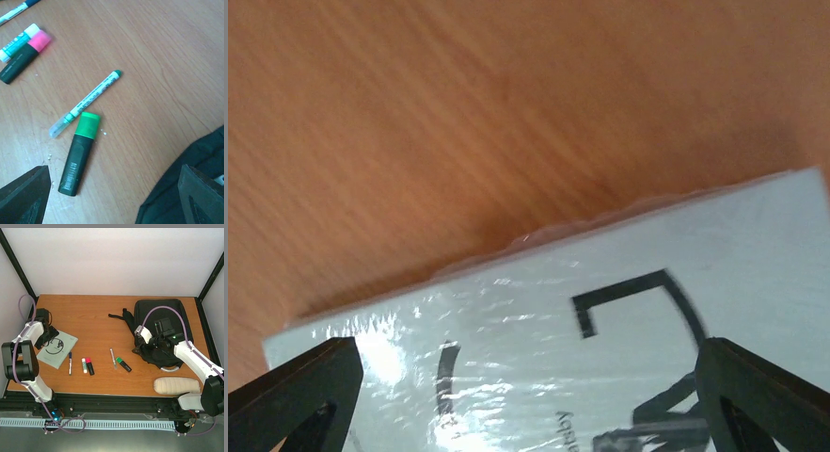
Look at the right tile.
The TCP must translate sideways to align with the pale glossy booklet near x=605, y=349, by 2.8 cm to the right.
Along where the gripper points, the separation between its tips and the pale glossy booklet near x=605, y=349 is 3.2 cm.
